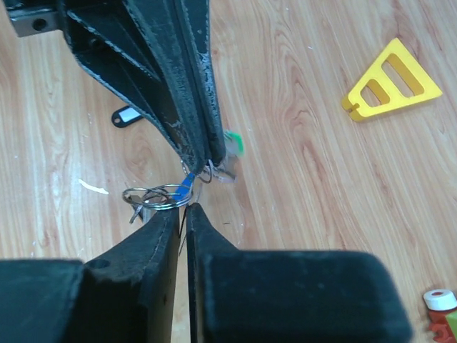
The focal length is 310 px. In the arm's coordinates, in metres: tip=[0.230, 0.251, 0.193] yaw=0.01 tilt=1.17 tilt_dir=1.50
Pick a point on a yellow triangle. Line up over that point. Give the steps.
Yellow triangle: at (375, 80)
Where the gripper would land: (161, 234)
Error right in the image ≈ 0.265 m
Error up in the image ≈ 0.192 m
Image right, in the arm's axes = (cos(yaw), sin(yaw)) = (cos(0.01), sin(0.01)) = (1.000, 0.010)
Image up, in the arm's axes = (-sin(yaw), cos(yaw)) = (-0.010, 1.000)
Move = error right × image right + error up × image up = 0.265 × (1.000, 0.010) + 0.192 × (-0.010, 1.000) = (0.263, 0.195) m
Goal = tip + move = (0.230, 0.251) + (0.263, 0.195) = (0.493, 0.446) m
Distance to move = √(0.263² + 0.195²) = 0.327 m
Lined up already (within 0.02 m)? 0.327 ≥ 0.02, so no
